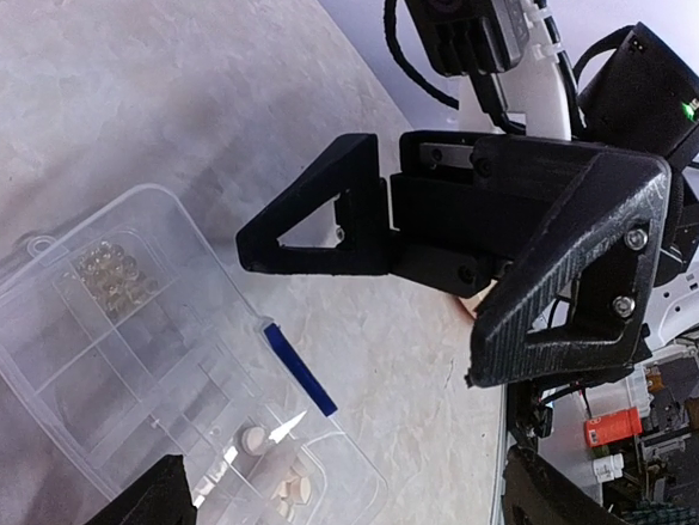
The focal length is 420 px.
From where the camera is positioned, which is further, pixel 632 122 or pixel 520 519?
pixel 632 122

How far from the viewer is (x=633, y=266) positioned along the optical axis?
0.329 feet

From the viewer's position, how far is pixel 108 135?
148 millimetres

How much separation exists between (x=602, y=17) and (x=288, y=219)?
49.0cm

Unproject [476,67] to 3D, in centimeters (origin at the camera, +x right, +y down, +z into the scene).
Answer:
(4.3, -6.6, 12.9)

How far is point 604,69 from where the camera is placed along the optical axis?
6.52 inches

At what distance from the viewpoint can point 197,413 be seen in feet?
0.455

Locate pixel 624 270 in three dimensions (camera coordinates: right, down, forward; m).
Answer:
(0.078, 0.002, 0.103)

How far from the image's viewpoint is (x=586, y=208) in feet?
0.298

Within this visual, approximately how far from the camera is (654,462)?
2332 mm

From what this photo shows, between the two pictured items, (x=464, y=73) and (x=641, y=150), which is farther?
(x=641, y=150)

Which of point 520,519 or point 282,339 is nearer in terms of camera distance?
point 520,519

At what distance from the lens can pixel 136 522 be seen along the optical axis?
64mm

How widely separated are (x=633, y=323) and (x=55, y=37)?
0.247m

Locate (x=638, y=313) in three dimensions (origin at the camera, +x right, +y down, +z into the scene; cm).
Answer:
(8.7, 1.5, 10.6)

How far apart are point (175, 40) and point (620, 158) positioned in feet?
0.729

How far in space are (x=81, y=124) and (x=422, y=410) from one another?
245mm

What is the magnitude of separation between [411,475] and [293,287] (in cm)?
12.8

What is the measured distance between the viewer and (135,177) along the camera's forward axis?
15.4 centimetres

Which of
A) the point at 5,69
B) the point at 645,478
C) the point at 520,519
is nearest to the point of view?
the point at 520,519

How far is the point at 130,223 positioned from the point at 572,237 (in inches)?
5.75

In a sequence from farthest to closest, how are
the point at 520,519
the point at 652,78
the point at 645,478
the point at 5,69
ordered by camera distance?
the point at 645,478 → the point at 652,78 → the point at 5,69 → the point at 520,519

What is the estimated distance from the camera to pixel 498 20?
113 mm
